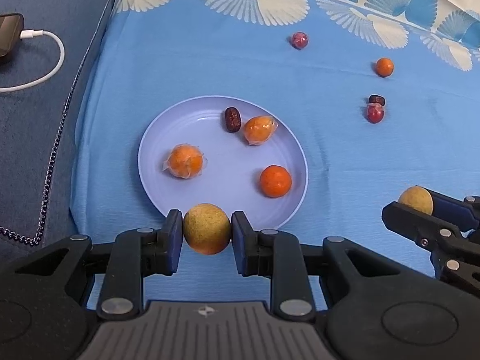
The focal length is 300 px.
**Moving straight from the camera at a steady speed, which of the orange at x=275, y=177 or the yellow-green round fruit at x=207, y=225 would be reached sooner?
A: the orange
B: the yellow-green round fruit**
B: the yellow-green round fruit

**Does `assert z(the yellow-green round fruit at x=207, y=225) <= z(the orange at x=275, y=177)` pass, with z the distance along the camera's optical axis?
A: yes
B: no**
A: yes

